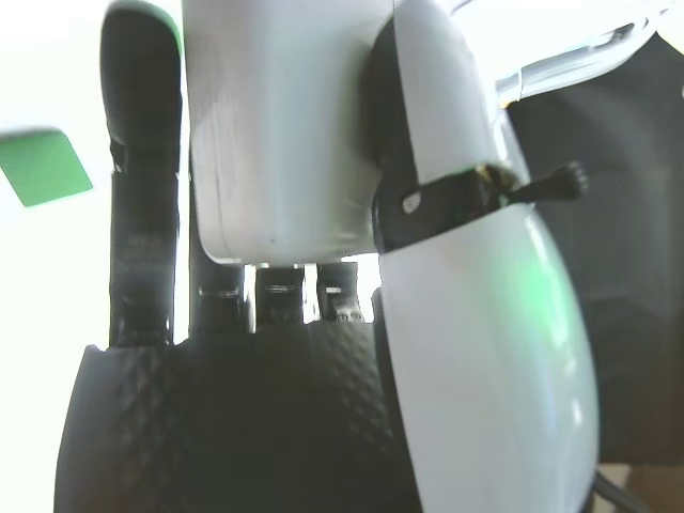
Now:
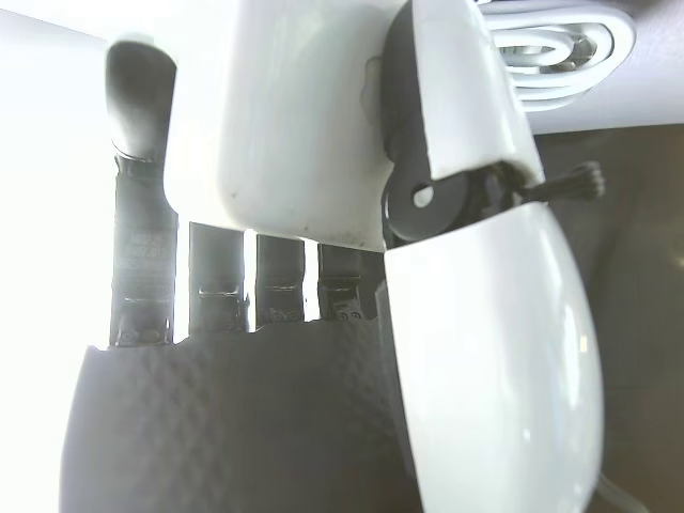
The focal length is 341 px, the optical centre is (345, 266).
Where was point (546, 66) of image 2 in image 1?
[596, 46]
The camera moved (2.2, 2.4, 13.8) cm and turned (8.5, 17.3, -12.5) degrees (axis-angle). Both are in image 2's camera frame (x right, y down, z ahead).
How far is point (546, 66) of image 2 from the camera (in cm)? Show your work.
Same point in image 1: (596, 46)
Lens distortion: too large to triangulate
Depth ≈ 19.5 cm
